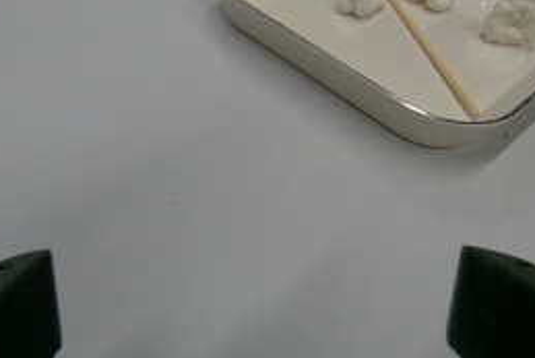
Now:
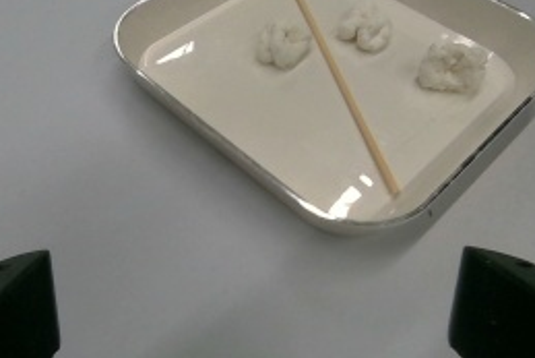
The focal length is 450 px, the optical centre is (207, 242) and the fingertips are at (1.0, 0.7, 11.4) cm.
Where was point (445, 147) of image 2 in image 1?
[512, 86]
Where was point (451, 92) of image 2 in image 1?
[512, 45]
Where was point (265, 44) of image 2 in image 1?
out of view
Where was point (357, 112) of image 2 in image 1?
[432, 53]
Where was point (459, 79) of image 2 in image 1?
[522, 33]
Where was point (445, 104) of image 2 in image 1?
[507, 55]
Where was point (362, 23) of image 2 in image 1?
out of view
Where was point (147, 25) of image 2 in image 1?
out of view
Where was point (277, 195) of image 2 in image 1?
[370, 110]
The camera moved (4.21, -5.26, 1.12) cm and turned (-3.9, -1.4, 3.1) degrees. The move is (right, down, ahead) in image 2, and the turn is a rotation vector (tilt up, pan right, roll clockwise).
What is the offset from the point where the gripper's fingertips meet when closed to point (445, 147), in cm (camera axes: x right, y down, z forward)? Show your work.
Same point in image 1: (512, 86)
Lens distortion: small
With the camera's turn undone = (512, 86) rotated by (3.9, 1.4, -3.1) degrees = (527, 30)
Shift in y = 30 - 147 = -117 px
Pixels from centre = 30 - 242 = -212 px
Depth = (focal length × move down - pixels from centre × move ahead) / shift = (450 × (-5.26) - (-212) × 1.12) / (-117) = (-2367 - (-237.44)) / (-117) = -2129.56 / (-117) = 18.2 cm
Right of the camera = (x - centre x) × depth / focal length = (445 - 207) × 18.2 / 450 = 9.6 cm
Down from the camera = (y - centre y) × depth / focal length = (147 - 242) × 18.2 / 450 = -3.8 cm
Offset = (right, down, depth) - fingertips = (9.6, -3.8, 18.2) - (1.0, 0.7, 11.4) = (8.6, -4.5, 6.8) cm
Between the fingers? no
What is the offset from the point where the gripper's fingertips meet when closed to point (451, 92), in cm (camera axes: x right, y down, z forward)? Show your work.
Same point in image 1: (512, 45)
Lens distortion: small
With the camera's turn undone = (512, 45) rotated by (3.9, 1.4, -3.1) degrees = (527, -14)
Shift in y = -14 - 92 = -106 px
Pixels from centre = -14 - 242 = -256 px
Depth = (focal length × move down - pixels from centre × move ahead) / shift = (450 × (-5.26) - (-256) × 1.12) / (-106) = (-2367 - (-286.72)) / (-106) = -2080.28 / (-106) = 19.6 cm
Right of the camera = (x - centre x) × depth / focal length = (451 - 207) × 19.6 / 450 = 10.6 cm
Down from the camera = (y - centre y) × depth / focal length = (92 - 242) × 19.6 / 450 = -6.5 cm
Offset = (right, down, depth) - fingertips = (10.6, -6.5, 19.6) - (1.0, 0.7, 11.4) = (9.6, -7.2, 8.2) cm
Between the fingers? no
